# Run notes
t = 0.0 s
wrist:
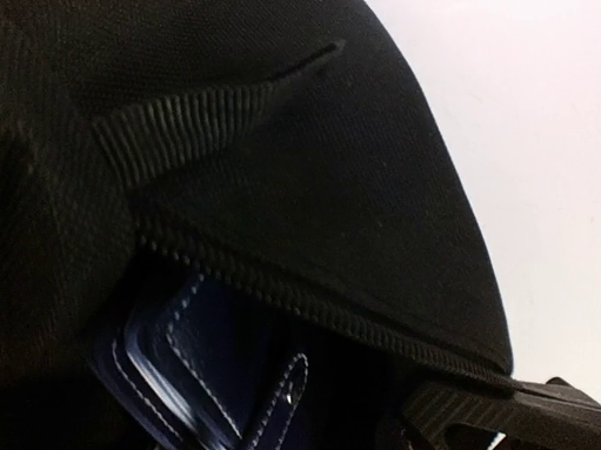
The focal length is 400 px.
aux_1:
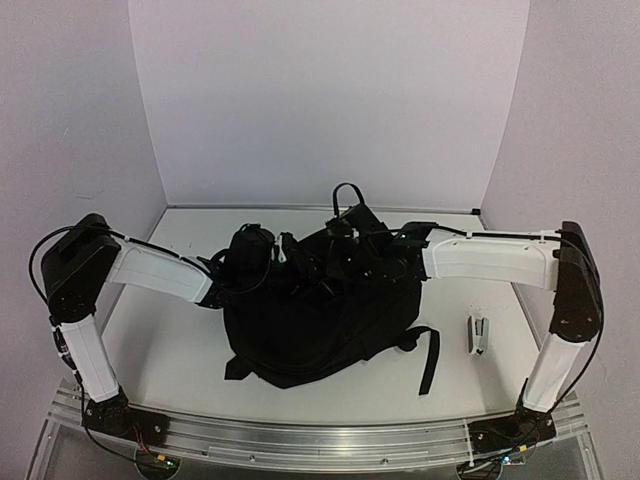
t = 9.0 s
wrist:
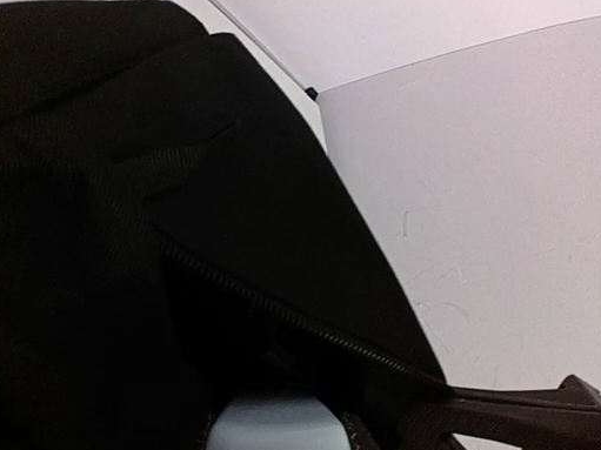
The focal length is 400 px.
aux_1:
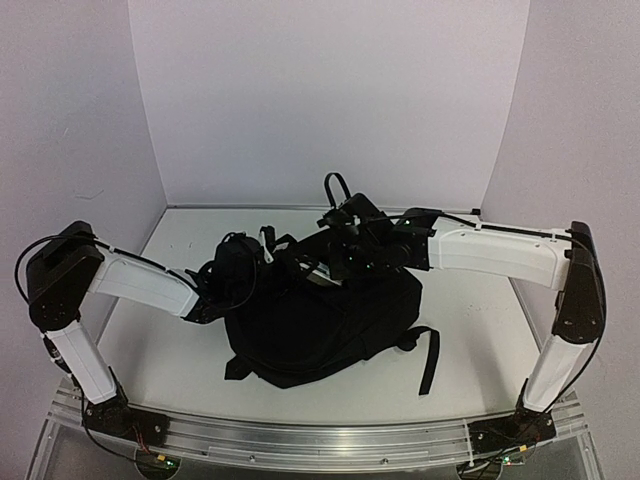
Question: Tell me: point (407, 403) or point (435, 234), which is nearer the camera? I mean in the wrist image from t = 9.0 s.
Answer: Point (407, 403).

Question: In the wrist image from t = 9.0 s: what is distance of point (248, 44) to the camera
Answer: 0.531 metres.

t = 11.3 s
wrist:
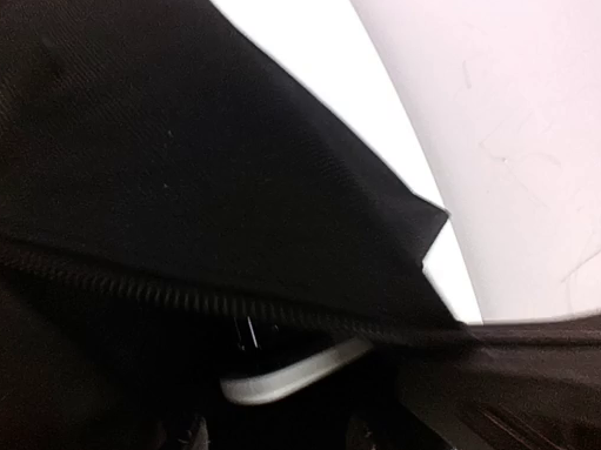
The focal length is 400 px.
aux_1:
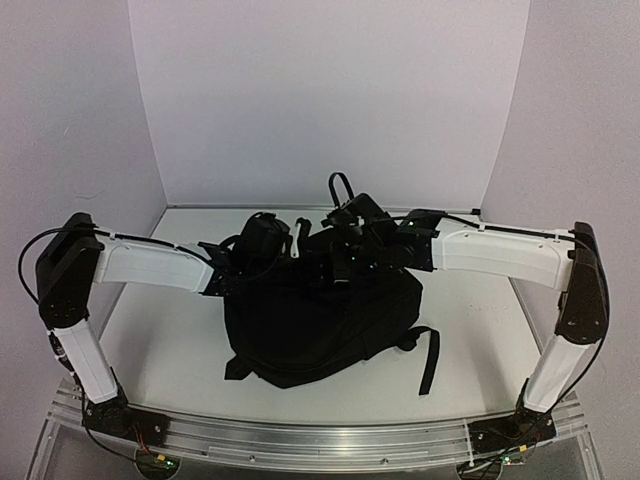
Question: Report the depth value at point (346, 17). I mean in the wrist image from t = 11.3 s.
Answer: 0.565 metres.

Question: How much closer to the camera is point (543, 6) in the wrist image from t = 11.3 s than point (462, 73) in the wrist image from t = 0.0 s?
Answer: 0.153 metres.

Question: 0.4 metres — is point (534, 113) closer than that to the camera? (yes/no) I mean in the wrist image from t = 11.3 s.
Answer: No.

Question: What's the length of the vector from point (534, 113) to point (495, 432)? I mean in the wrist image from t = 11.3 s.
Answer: 0.553 metres.

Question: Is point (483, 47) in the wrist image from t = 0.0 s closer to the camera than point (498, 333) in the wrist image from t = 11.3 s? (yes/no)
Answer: No.

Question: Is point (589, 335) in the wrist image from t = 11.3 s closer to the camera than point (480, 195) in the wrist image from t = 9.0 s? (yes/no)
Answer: Yes.

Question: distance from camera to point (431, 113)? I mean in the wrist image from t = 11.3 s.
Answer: 0.597 metres.

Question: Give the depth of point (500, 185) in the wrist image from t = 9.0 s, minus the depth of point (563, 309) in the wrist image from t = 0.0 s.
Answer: 0.090 metres.

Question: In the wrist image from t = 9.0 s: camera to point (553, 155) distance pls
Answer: 0.587 metres.

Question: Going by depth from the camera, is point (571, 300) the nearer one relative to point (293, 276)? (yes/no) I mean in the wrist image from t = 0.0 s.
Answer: No.

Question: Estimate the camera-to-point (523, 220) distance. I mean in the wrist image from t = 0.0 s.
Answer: 0.562 metres.

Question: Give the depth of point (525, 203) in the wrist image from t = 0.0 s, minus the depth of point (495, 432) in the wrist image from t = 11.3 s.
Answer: 0.482 metres.

